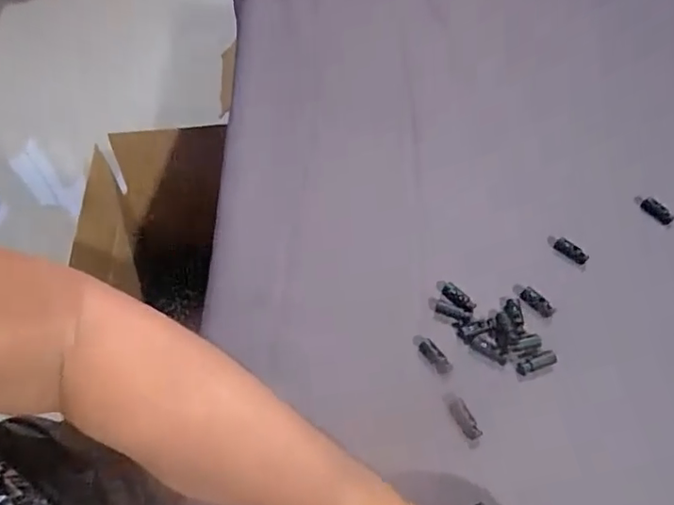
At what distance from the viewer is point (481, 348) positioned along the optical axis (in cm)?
35.6

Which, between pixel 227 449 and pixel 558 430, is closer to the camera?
pixel 227 449

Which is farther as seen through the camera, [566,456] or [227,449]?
[566,456]

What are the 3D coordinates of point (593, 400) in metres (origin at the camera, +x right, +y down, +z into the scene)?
(0.275, 0.160, 0.588)

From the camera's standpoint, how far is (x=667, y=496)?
0.574 metres

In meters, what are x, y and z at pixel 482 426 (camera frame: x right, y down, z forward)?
(0.169, 0.203, 0.634)

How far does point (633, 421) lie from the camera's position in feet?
1.896

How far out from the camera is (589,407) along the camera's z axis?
1.938 feet

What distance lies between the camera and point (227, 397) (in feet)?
0.916

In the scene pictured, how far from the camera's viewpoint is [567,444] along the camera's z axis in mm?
608

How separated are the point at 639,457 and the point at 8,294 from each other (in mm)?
614

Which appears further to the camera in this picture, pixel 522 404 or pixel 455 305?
pixel 522 404

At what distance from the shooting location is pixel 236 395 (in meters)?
0.282

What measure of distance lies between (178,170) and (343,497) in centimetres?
64.9

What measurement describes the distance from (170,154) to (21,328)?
1.872 ft

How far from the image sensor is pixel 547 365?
34.9 cm

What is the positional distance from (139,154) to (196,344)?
566 mm

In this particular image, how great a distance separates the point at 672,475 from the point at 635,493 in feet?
0.143

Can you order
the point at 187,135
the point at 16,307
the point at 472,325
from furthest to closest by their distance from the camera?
the point at 187,135 → the point at 472,325 → the point at 16,307

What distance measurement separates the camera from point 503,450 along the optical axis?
632 mm

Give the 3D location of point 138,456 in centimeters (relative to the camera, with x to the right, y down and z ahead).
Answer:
(-10.4, 10.6, 27.7)

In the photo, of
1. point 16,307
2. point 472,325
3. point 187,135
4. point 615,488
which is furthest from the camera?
point 187,135
